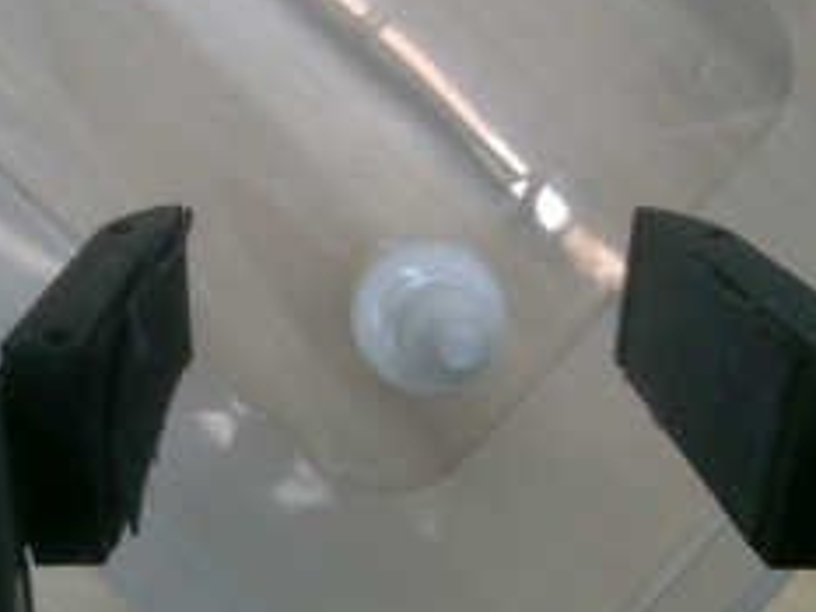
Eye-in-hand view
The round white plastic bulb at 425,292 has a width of 4.1 cm.
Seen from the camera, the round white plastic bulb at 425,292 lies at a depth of 20.1 cm.
